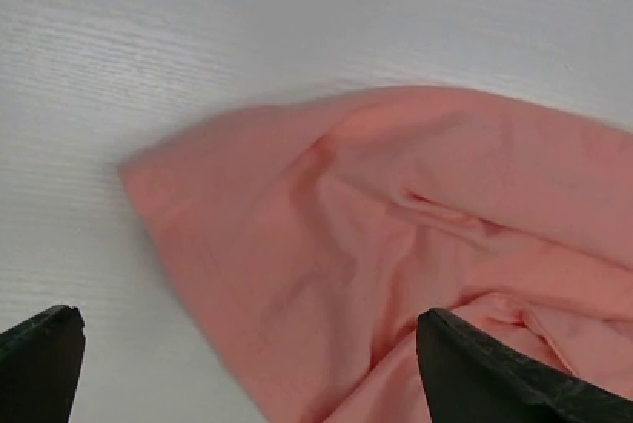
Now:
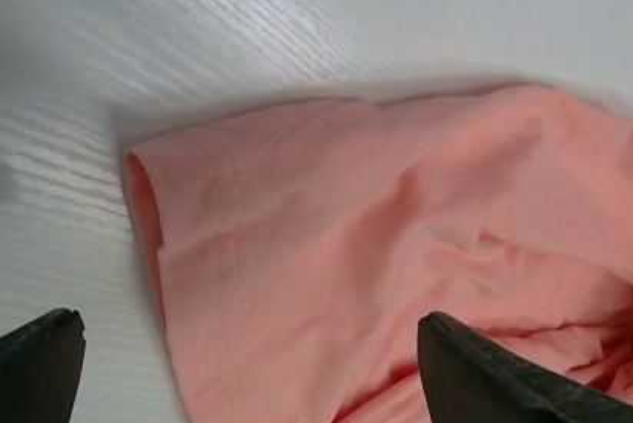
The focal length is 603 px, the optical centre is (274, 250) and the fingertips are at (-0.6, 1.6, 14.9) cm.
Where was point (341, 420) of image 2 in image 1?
[375, 367]
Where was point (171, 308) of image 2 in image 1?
[175, 279]
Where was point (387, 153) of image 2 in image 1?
[284, 133]
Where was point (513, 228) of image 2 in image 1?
[439, 188]
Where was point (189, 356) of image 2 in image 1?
[208, 318]
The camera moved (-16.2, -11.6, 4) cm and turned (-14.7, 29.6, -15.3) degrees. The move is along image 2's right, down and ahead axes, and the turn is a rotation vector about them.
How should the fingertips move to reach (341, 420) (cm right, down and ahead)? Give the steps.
In image 1: (375, 367)
Lens distortion: small
With the camera's turn undone = (375, 367) rotated by (14.7, -29.6, 15.3) degrees = (41, 191)
Disparity in x = 41 - 341 = -300 px
Pixels from centre = 41 - 274 = -233 px
Depth = (focal length * move right - pixels from centre * move ahead) / disparity = (603 * (-16.2) - (-233) * 4) / (-300) = (-9768.6 - (-932)) / (-300) = -8836.6 / (-300) = 29.5 cm
Right of the camera = (x - centre x) * depth / focal length = (341 - 274) * 29.5 / 603 = 3.3 cm
Down from the camera = (y - centre y) * depth / focal length = (420 - 250) * 29.5 / 603 = 8.3 cm
From the fingertips = (right, down, depth) - fingertips = (3.3, 8.3, 29.5) - (-0.6, 1.6, 14.9) = (3.9, 6.7, 14.6) cm
Between the fingers? no
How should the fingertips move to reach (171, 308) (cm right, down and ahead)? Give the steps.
In image 1: (175, 279)
Lens distortion: small
With the camera's turn undone = (175, 279) rotated by (14.7, -29.6, 15.3) degrees = (-202, 19)
Disparity in x = -202 - 171 = -373 px
Pixels from centre = -202 - 274 = -476 px
Depth = (focal length * move right - pixels from centre * move ahead) / disparity = (603 * (-16.2) - (-476) * 4) / (-373) = (-9768.6 - (-1904)) / (-373) = -7864.6 / (-373) = 21.1 cm
Right of the camera = (x - centre x) * depth / focal length = (171 - 274) * 21.1 / 603 = -3.6 cm
Down from the camera = (y - centre y) * depth / focal length = (308 - 250) * 21.1 / 603 = 2.0 cm
From the fingertips = (right, down, depth) - fingertips = (-3.6, 2.0, 21.1) - (-0.6, 1.6, 14.9) = (-3.0, 0.4, 6.2) cm
Between the fingers? no
